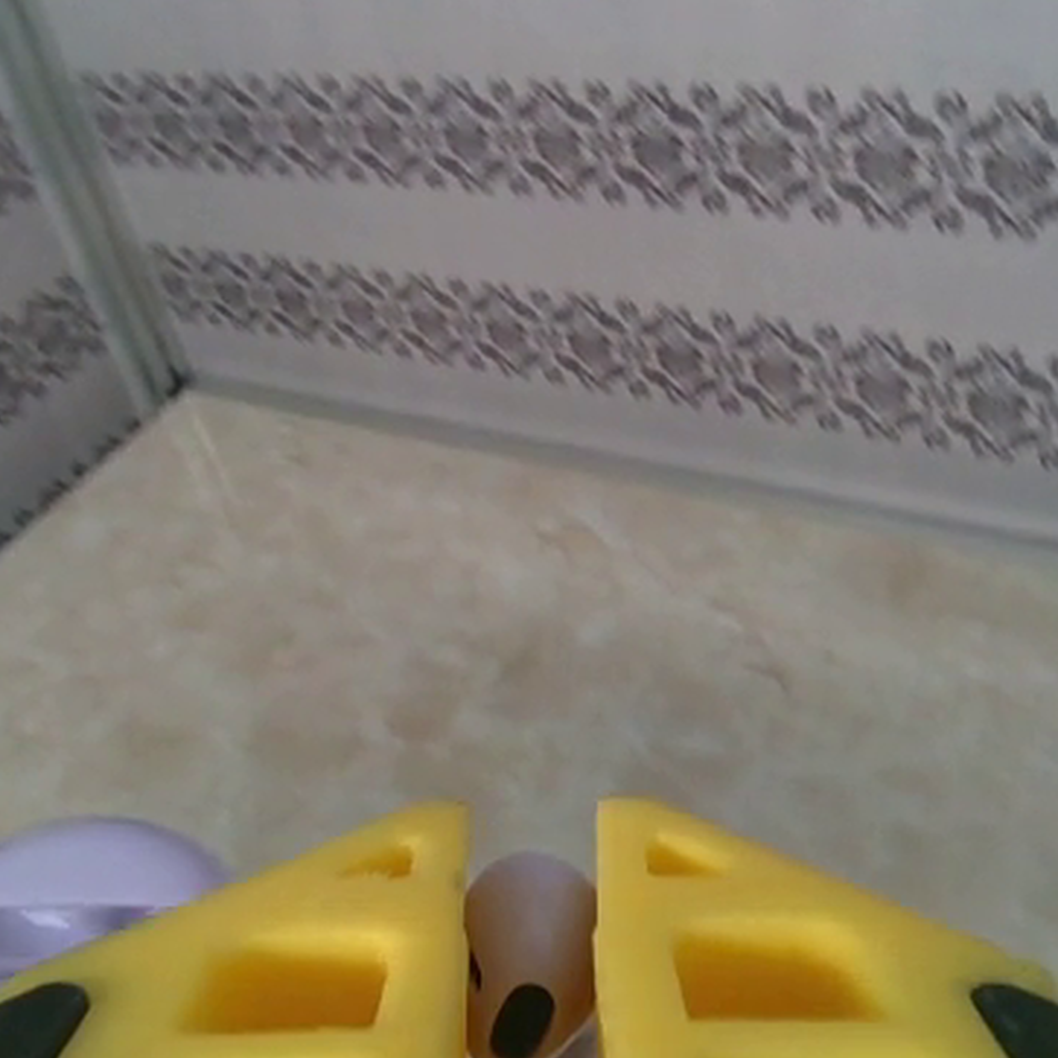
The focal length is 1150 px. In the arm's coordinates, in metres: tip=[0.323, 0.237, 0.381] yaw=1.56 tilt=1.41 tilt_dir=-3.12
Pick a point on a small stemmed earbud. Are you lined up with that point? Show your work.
Small stemmed earbud: pixel (529, 957)
Going straight down, the gripper lands at: (536, 862)
Offset right in the image ≈ 0.000 m
Offset up in the image ≈ -0.011 m
Image right, in the arm's axes = (cos(yaw), sin(yaw)) = (cos(1.56), sin(1.56)) = (0.011, 1.000)
Image up, in the arm's axes = (-sin(yaw), cos(yaw)) = (-1.000, 0.011)
Move = offset right · image right + offset up · image up = 0.000 · (0.011, 1.000) + (-0.011) · (-1.000, 0.011) = (0.011, 0.000) m
Goal = tip + move = (0.323, 0.237) + (0.011, 0.000) = (0.334, 0.237) m
Length of the move = √(0.011² + 0.000²) = 0.011 m
Lined up (within 0.02 m)? 0.011 < 0.02, so yes
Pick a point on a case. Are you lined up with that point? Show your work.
Case: pixel (36, 913)
Going straight down, the gripper lands at: (536, 862)
Offset right in the image ≈ -0.076 m
Offset up in the image ≈ 0.032 m, ignoring height (the point only appears below the landing spot because of the viewpoint)
Image right, in the arm's axes = (cos(yaw), sin(yaw)) = (cos(1.56), sin(1.56)) = (0.011, 1.000)
Image up, in the arm's axes = (-sin(yaw), cos(yaw)) = (-1.000, 0.011)
Move = offset right · image right + offset up · image up = -0.076 · (0.011, 1.000) + 0.032 · (-1.000, 0.011) = (-0.033, -0.076) m
Goal = tip + move = (0.323, 0.237) + (-0.033, -0.076) = (0.290, 0.161) m
Length of the move = √((-0.033)² + (-0.076)²) = 0.083 m
Lined up (within 0.02 m)? 0.083 ≥ 0.02, so no
